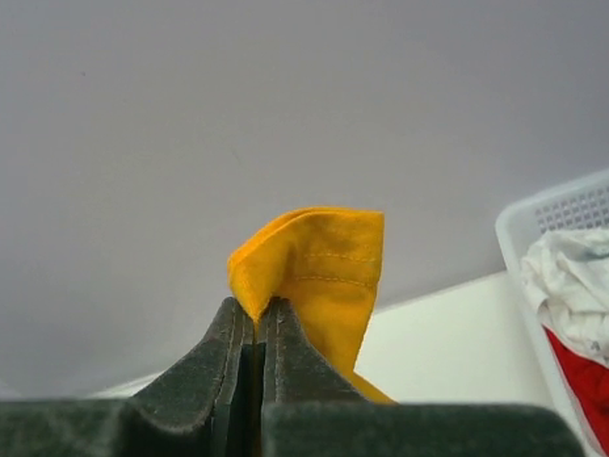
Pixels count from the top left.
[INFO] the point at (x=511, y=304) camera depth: 27.2 inches
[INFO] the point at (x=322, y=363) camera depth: 3.7 inches
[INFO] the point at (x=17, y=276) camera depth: 29.4 inches
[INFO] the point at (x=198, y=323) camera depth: 32.4 inches
